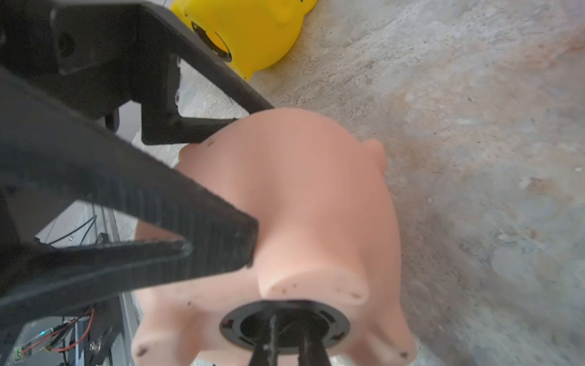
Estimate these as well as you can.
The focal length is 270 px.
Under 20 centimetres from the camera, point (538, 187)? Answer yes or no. Yes
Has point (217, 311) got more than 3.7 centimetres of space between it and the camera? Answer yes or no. Yes
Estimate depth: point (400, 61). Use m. 0.18 metres
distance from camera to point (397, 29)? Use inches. 7 inches
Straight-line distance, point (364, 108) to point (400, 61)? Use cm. 4 centimetres
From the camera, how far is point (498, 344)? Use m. 0.11 metres
